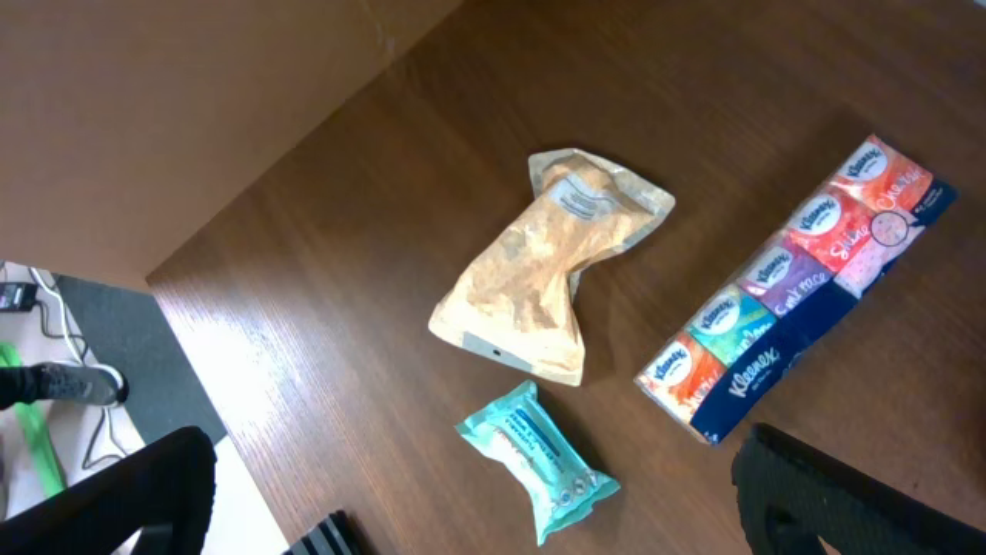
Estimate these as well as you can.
the teal packet seen at [509, 430] depth along approach from the fingertips - 241mm
measured fingertip distance to the tan pouch seen at [504, 316] - 352mm
the teal packet seen at [509, 430] L/R of the fingertips - right
